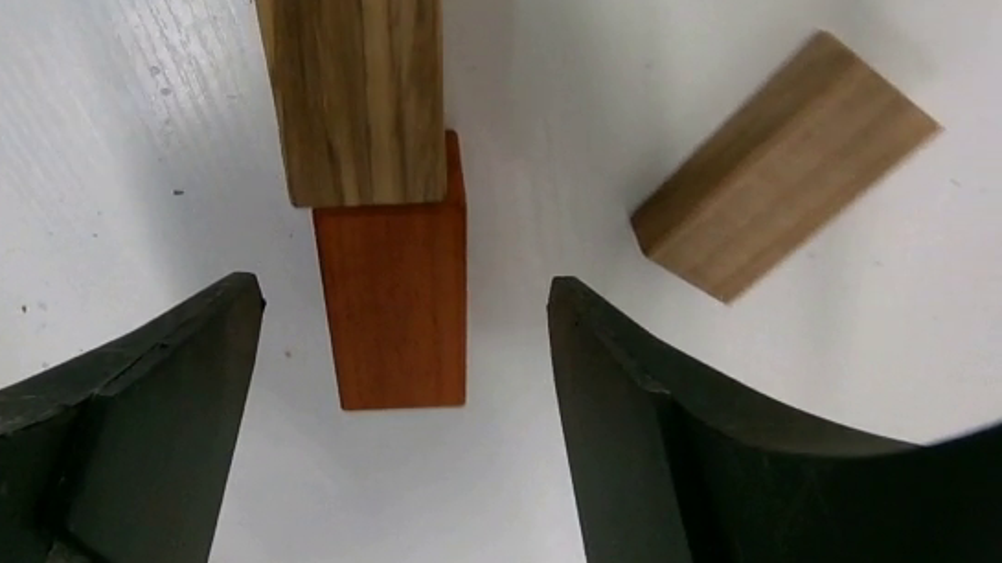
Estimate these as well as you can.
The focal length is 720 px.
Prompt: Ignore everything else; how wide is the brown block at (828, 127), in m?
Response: About 0.031 meters

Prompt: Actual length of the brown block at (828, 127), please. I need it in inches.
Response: About 2.3 inches

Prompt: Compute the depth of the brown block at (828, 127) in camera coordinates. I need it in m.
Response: About 0.146 meters

